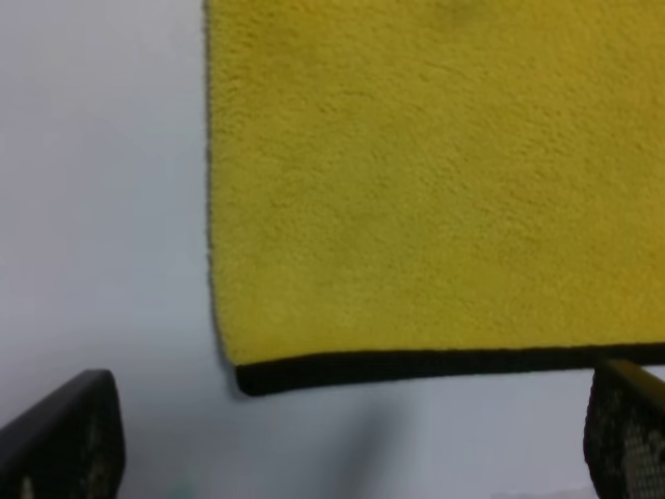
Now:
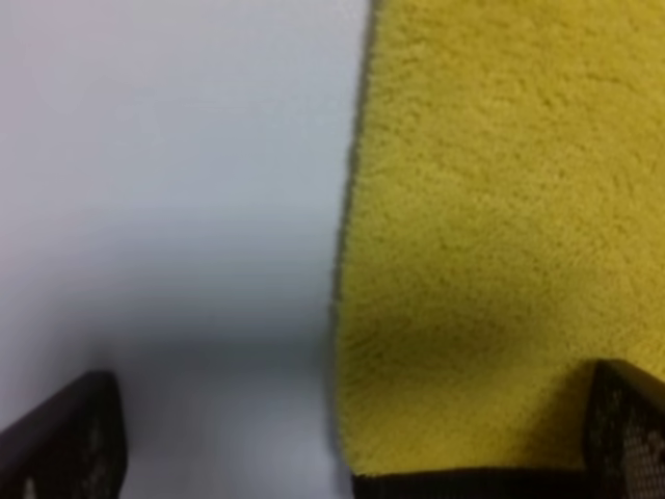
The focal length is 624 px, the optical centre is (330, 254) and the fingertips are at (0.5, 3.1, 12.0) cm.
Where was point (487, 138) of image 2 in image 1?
[289, 134]
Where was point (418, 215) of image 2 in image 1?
[253, 185]
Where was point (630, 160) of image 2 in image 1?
[379, 141]
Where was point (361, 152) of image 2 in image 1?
[212, 149]
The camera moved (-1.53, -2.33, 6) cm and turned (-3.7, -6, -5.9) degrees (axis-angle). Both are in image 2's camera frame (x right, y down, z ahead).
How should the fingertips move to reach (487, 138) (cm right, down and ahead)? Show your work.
Same point in image 1: (289, 134)
Lens distortion: small
Corrected for the turn = (289, 134) rotated by (3.7, 6, 5.9) degrees = (369, 91)
Parallax in x = 369 − 487 = -118 px
Pixels from centre = 369 − 330 = 39 px
Depth = (focal length × move right − pixels from centre × move ahead) ÷ parallax = (624 × (-1.53) − 39 × 6) ÷ (-118) = (-954.72 − 234) ÷ (-118) = -1188.72 ÷ (-118) = 10.1 cm
Right of the camera = (x − centre x) × depth ÷ focal length = (487 − 330) × 10.1 ÷ 624 = 2.5 cm
Down from the camera = (y − centre y) × depth ÷ focal length = (138 − 254) × 10.1 ÷ 624 = -1.9 cm
From the fingertips = (right, down, depth) − fingertips = (2.5, -1.9, 10.1) − (0.5, 3.1, 12.0) = (2.0, -5.0, -1.9) cm
Between the fingers? no
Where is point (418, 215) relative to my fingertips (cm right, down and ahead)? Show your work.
Same point in image 1: (253, 185)
Lens distortion: small
Corrected for the turn = (253, 185) rotated by (3.7, 6, 5.9) degrees = (328, 140)
Parallax in x = 328 − 418 = -90 px
Pixels from centre = 328 − 330 = -2 px
Depth = (focal length × move right − pixels from centre × move ahead) ÷ parallax = (624 × (-1.53) − (-2) × 6) ÷ (-90) = (-954.72 − (-12)) ÷ (-90) = -942.72 ÷ (-90) = 10.5 cm
Right of the camera = (x − centre x) × depth ÷ focal length = (418 − 330) × 10.5 ÷ 624 = 1.5 cm
Down from the camera = (y − centre y) × depth ÷ focal length = (215 − 254) × 10.5 ÷ 624 = -0.7 cm
From the fingertips = (right, down, depth) − fingertips = (1.5, -0.7, 10.5) − (0.5, 3.1, 12.0) = (1.0, -3.8, -1.5) cm
Between the fingers? no
